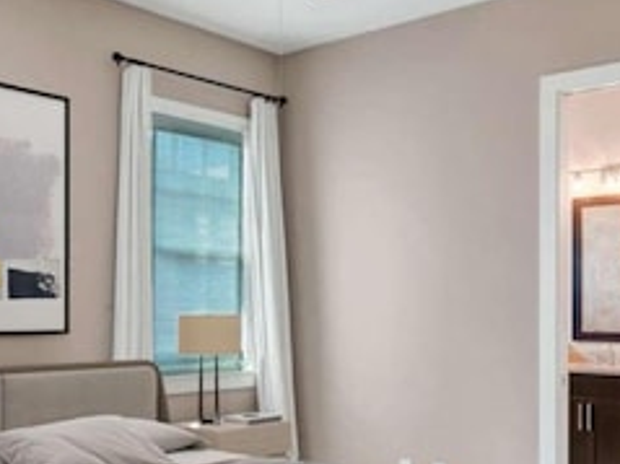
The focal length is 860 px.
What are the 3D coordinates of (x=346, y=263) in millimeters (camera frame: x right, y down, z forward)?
(235, 222, 5781)

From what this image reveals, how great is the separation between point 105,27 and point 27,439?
8.28 ft

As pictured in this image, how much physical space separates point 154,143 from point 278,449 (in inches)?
80.0

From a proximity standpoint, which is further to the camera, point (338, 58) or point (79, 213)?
point (338, 58)

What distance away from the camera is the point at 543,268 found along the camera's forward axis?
485 centimetres

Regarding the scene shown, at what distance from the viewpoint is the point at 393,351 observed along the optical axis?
216 inches

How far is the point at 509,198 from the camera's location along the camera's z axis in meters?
5.05

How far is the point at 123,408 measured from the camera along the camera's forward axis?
4.61m

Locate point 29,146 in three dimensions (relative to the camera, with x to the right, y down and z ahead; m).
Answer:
(-1.48, -0.44, 4.54)

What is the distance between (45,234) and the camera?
14.9ft

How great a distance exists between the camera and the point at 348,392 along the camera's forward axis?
224 inches

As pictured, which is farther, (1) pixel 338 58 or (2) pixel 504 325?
(1) pixel 338 58

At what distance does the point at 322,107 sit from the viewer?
6.00 metres

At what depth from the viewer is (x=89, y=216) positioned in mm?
4811

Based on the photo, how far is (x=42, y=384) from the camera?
4264mm

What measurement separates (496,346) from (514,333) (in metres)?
0.14

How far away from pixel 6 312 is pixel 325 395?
2.33 m

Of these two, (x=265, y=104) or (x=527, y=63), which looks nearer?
(x=527, y=63)

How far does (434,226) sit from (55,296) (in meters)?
2.31

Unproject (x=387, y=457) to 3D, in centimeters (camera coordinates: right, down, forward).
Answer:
(50, 146, 545)

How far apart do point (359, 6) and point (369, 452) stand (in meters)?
2.78
